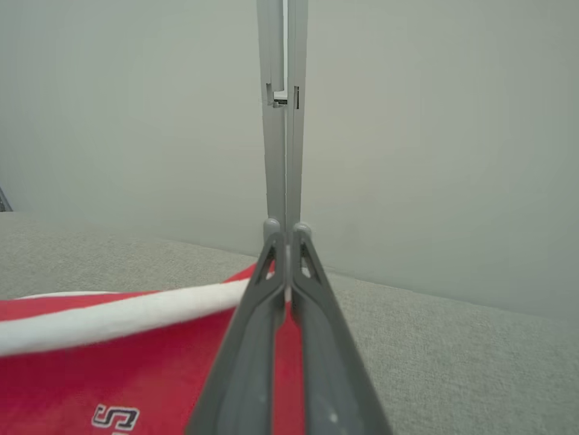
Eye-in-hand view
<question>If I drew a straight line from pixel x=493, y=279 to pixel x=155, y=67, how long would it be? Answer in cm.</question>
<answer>approx. 72.3 centimetres</answer>
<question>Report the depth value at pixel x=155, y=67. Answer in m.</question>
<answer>approx. 0.536 metres</answer>
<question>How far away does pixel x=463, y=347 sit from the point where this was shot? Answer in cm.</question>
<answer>approx. 24.3 centimetres</answer>
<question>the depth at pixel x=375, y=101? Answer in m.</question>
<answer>approx. 0.455 metres</answer>
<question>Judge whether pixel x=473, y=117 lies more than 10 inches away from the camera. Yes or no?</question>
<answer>yes</answer>
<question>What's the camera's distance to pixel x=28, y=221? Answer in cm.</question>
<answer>approx. 39.4 centimetres</answer>
